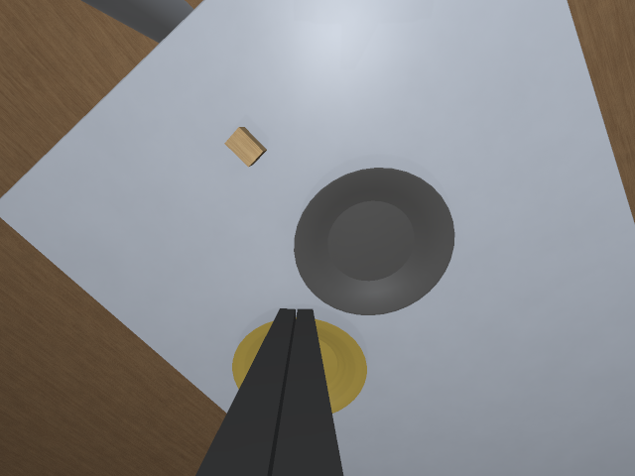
(1) In this picture, how far from the camera is the block seen at column 245, row 146 (millimetres)?
Solution: 293
(2) Estimate depth: the plate seen at column 374, row 241. I need it in millimetres.
Solution: 355
(3) Measure the straight-line distance from the surface at column 137, row 41 to the plate seen at column 374, row 241. I need it in millimetres.
Solution: 1178
(4) Estimate the camera's range to the surface at column 181, row 383. I need it in millimetres.
Solution: 1572
